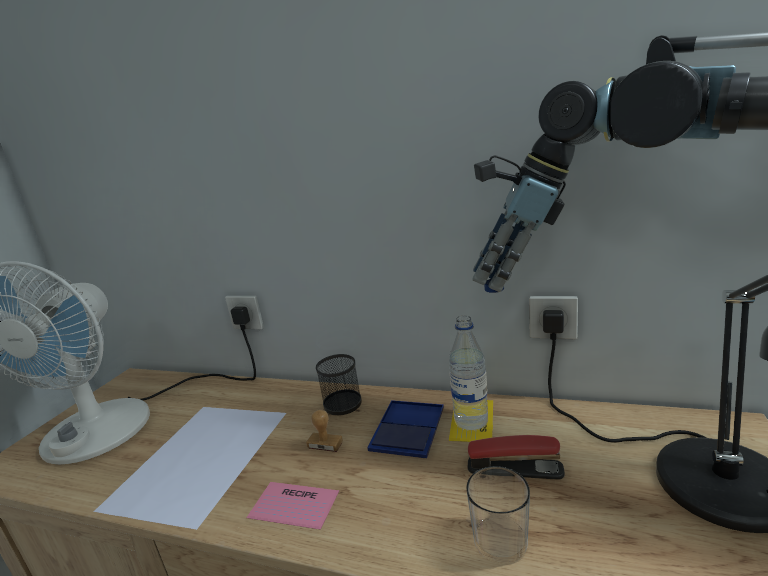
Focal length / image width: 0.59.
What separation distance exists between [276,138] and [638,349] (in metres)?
0.78

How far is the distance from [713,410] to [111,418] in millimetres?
1175

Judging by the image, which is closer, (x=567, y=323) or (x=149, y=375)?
(x=567, y=323)

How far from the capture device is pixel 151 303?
1.18 metres

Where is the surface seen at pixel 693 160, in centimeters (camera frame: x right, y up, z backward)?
(47.0, 19.4, -70.5)

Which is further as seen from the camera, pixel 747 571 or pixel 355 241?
pixel 355 241

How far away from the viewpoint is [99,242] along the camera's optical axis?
3.802 ft

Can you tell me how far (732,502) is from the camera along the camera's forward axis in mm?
619

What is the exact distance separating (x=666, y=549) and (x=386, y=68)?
0.82 meters

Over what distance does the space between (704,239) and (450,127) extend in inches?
17.60

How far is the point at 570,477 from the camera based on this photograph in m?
0.72

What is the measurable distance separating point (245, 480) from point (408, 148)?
0.65 m

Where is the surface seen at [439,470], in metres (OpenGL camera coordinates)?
(0.092, -0.302, -0.768)

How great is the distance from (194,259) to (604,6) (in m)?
0.93

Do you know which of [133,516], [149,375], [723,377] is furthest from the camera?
[149,375]

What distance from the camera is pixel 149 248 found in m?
1.11

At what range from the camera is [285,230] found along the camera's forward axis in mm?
977

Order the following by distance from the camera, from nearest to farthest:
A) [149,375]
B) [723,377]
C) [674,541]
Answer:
[674,541]
[723,377]
[149,375]

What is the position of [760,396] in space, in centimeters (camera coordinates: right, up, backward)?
(64.9, -18.7, -80.1)

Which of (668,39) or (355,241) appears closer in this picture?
(668,39)

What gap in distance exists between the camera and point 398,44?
77.5cm

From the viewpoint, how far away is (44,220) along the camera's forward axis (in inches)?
46.89

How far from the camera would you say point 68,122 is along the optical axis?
1.05 meters
